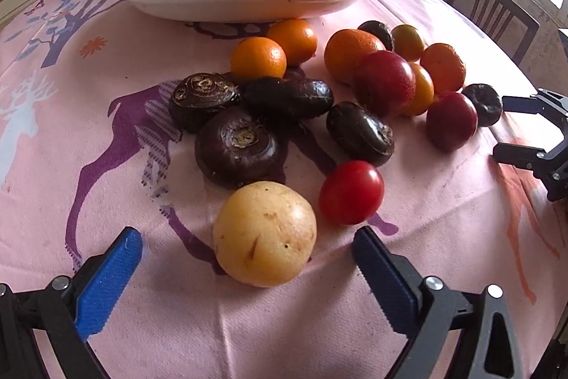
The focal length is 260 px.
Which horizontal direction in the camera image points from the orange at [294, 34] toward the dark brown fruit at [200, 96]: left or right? Left.
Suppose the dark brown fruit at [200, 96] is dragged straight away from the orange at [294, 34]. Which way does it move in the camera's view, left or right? Left.
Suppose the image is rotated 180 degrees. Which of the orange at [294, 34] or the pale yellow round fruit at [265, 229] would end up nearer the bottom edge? The orange.
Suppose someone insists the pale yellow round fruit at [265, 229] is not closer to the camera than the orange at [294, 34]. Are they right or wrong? Wrong.
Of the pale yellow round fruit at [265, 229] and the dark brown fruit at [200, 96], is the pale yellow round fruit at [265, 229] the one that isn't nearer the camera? No.
